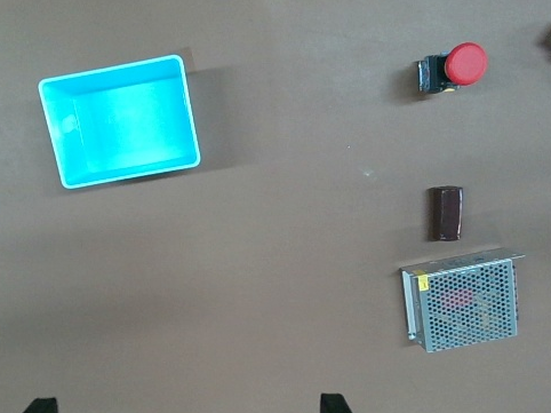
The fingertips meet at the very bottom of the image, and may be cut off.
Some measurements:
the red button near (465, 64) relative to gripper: right 247 millimeters; up 206 millimeters; forward 278 millimeters
